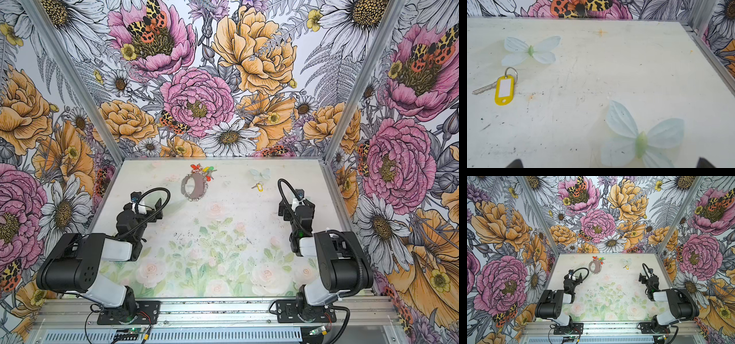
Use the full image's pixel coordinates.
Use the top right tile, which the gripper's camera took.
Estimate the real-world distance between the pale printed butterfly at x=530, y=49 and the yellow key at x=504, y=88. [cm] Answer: ~9.2 cm
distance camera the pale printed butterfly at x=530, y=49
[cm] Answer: The depth is 32.2 cm.
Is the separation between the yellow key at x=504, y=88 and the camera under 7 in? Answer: No
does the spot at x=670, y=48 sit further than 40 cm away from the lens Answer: No
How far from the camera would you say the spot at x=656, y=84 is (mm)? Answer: About 276 mm.
